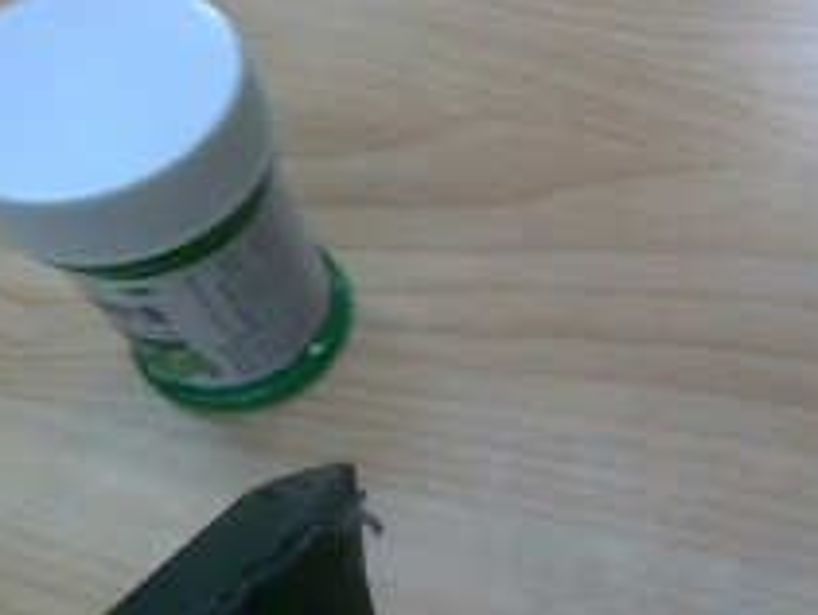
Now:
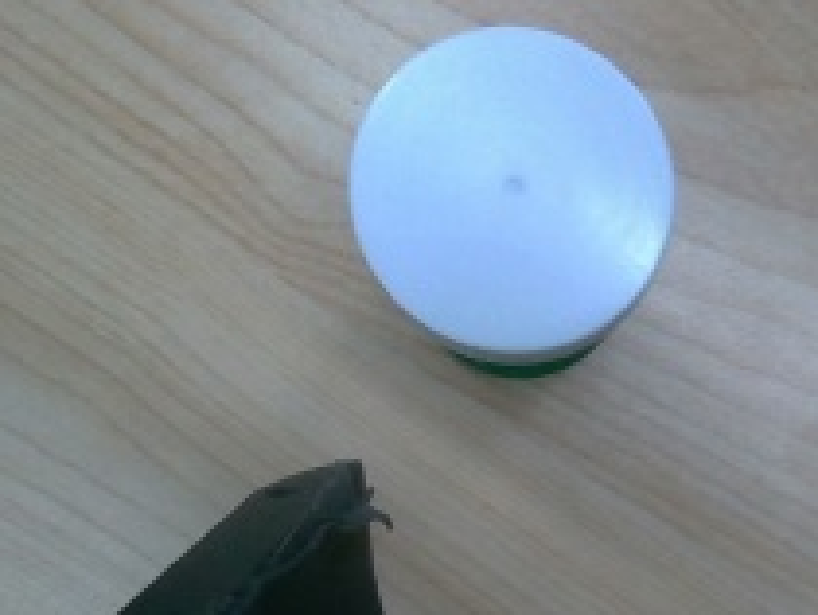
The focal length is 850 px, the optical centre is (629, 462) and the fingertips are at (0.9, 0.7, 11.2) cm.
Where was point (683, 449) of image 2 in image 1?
[450, 425]
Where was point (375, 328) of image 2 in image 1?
[104, 409]
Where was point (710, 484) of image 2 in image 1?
[504, 453]
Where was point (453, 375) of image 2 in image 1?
[187, 428]
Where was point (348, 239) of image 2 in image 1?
[73, 343]
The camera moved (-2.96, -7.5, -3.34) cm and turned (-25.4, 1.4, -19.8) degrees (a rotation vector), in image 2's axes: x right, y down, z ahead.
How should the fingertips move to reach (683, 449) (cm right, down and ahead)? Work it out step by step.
Same point in image 1: (450, 425)
Lens distortion: small
Corrected for the turn = (450, 425) rotated by (25.4, -1.4, 19.8) degrees = (499, -58)
Parallax in y = -58 − 449 = -507 px
Pixels from centre = -58 − 462 = -520 px
Depth = (focal length × move down − pixels from centre × move ahead) ÷ parallax = (850 × (-7.5) − (-520) × (-3.34)) ÷ (-507) = (-6375 − 1736.8) ÷ (-507) = -8111.8 ÷ (-507) = 16.0 cm
Right of the camera = (x − centre x) × depth ÷ focal length = (683 − 629) × 16.0 ÷ 850 = 1.0 cm
Down from the camera = (y − centre y) × depth ÷ focal length = (449 − 462) × 16.0 ÷ 850 = -0.2 cm
Offset = (right, down, depth) − fingertips = (1.0, -0.2, 16.0) − (0.9, 0.7, 11.2) = (0.1, -0.9, 4.8) cm
Between the fingers? no
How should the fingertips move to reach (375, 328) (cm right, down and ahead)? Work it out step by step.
Same point in image 1: (104, 409)
Lens distortion: small
Corrected for the turn = (104, 409) rotated by (25.4, -1.4, 19.8) degrees = (100, -241)
Parallax in y = -241 − 328 = -569 px
Pixels from centre = -241 − 462 = -703 px
Depth = (focal length × move down − pixels from centre × move ahead) ÷ parallax = (850 × (-7.5) − (-703) × (-3.34)) ÷ (-569) = (-6375 − 2348.02) ÷ (-569) = -8723.02 ÷ (-569) = 15.3 cm
Right of the camera = (x − centre x) × depth ÷ focal length = (375 − 629) × 15.3 ÷ 850 = -4.6 cm
Down from the camera = (y − centre y) × depth ÷ focal length = (328 − 462) × 15.3 ÷ 850 = -2.4 cm
Offset = (right, down, depth) − fingertips = (-4.6, -2.4, 15.3) − (0.9, 0.7, 11.2) = (-5.5, -3.1, 4.1) cm
Between the fingers? no
